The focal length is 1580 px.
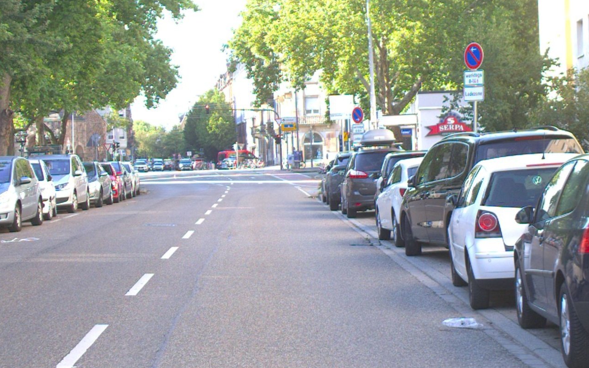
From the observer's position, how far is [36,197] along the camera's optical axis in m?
33.6

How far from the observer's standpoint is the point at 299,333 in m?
13.1

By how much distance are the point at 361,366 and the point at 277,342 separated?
161 cm

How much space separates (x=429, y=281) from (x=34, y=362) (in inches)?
316

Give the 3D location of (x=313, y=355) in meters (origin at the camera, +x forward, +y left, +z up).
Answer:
(11.74, -0.14, -1.27)

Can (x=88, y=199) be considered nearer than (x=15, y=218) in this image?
No

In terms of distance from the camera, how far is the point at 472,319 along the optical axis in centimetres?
1394

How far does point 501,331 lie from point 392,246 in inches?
480

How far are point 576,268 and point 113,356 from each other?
3421mm

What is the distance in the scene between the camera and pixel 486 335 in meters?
13.0

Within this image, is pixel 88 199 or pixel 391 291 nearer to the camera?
pixel 391 291

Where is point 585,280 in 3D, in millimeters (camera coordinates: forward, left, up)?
(10224, -1877, -621)

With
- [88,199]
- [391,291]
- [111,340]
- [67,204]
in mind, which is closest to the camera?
[111,340]

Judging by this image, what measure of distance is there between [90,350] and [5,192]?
21.3 m

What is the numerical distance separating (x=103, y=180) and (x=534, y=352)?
1503 inches

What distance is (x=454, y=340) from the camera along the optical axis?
12646 millimetres

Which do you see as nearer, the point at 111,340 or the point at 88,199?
the point at 111,340

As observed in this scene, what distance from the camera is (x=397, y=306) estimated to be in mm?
15503

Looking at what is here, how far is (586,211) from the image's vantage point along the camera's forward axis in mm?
10408

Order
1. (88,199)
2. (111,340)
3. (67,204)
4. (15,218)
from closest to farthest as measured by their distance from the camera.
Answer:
(111,340) → (15,218) → (67,204) → (88,199)

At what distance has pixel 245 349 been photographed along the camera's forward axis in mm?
12094

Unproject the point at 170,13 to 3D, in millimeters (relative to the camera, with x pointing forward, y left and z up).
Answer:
(59481, 4694, 6420)

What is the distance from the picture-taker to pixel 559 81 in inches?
2254
